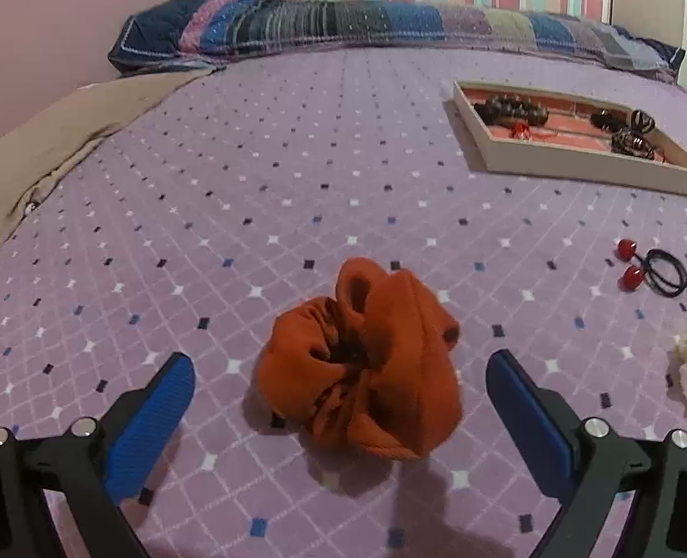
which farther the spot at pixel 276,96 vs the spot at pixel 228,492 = spot at pixel 276,96
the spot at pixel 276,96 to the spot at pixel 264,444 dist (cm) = 55
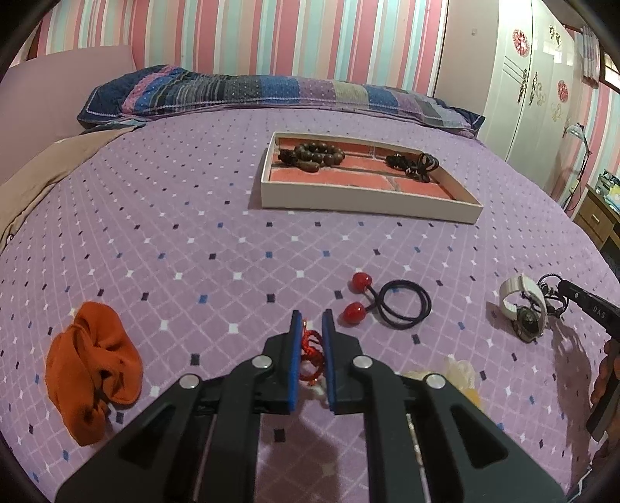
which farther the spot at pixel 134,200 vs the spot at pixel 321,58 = spot at pixel 321,58
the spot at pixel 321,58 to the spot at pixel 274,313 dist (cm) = 174
